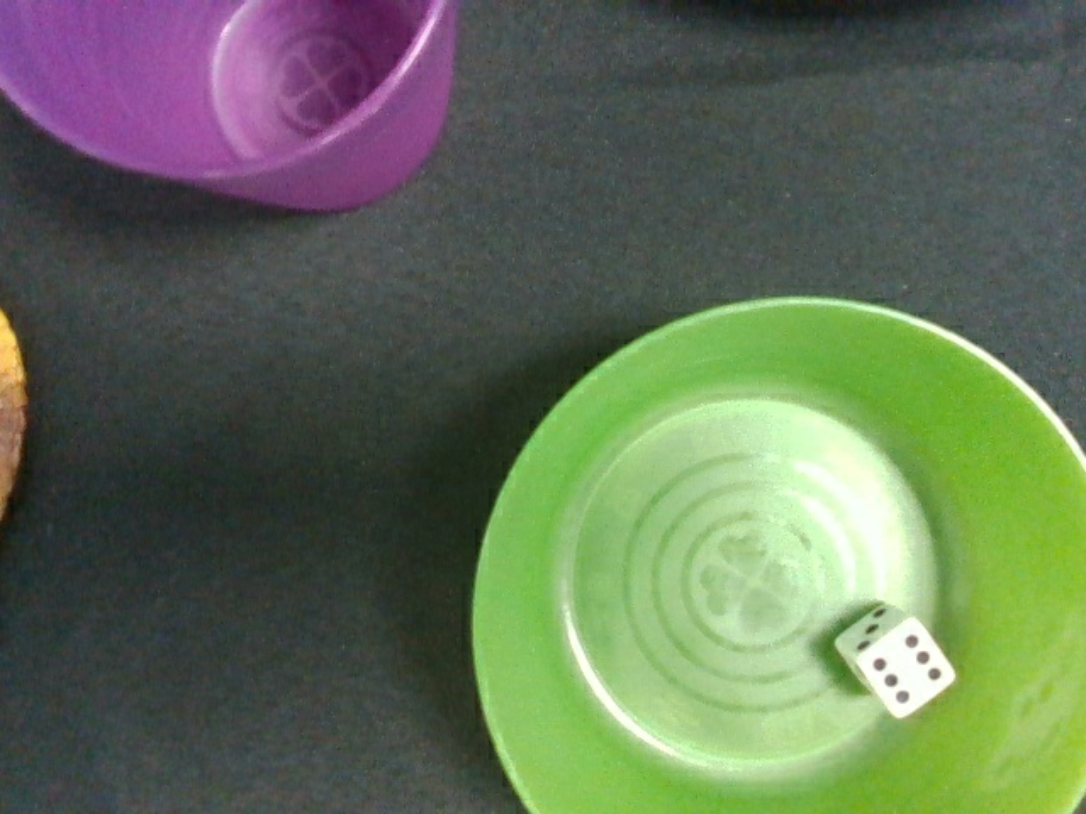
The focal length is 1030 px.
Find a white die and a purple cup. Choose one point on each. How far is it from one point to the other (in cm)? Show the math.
White die: at (888, 648), depth: about 22.5 cm
Purple cup: at (284, 102), depth: about 23.2 cm
Gap across the image: about 17.9 cm
Depth gap = 23.2 - 22.5 = 0.7 cm
Distance = sqrt(gap across the image^2 + depth gap^2) = sqrt(17.9^2 + 0.7^2) = 17.9 cm
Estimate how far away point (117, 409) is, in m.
0.236
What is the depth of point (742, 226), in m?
0.233
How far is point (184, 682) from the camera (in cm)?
23.6
